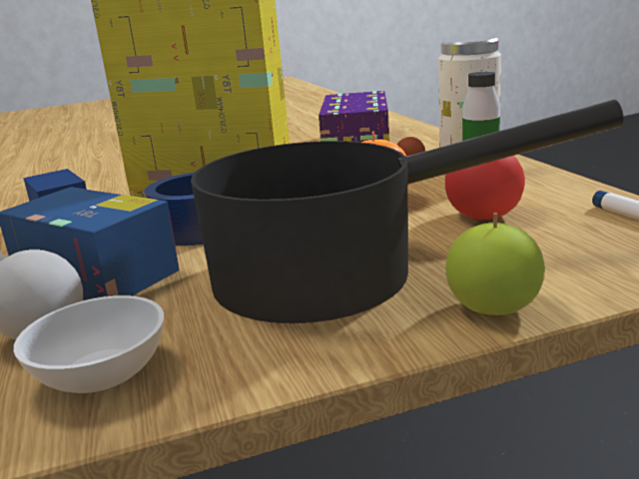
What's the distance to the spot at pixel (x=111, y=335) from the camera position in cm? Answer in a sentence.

As far as I can tell, the spot at pixel (x=111, y=335) is 44.5 centimeters from the camera.

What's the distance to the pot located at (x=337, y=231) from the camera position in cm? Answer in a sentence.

As far as I can tell, the pot located at (x=337, y=231) is 43.7 centimeters from the camera.

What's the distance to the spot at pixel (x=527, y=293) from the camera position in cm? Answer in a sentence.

As far as I can tell, the spot at pixel (x=527, y=293) is 42.2 centimeters from the camera.

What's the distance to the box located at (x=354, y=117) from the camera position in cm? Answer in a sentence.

As far as I can tell, the box located at (x=354, y=117) is 85.3 centimeters from the camera.

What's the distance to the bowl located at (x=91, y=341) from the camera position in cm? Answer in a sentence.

As far as I can tell, the bowl located at (x=91, y=341) is 44.2 centimeters from the camera.

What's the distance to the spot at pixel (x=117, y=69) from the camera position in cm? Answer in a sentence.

As far as I can tell, the spot at pixel (x=117, y=69) is 69.0 centimeters from the camera.

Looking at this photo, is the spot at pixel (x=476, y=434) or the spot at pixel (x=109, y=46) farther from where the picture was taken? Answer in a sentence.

Of the spot at pixel (x=476, y=434) and the spot at pixel (x=109, y=46), the camera is farther from the spot at pixel (x=476, y=434).

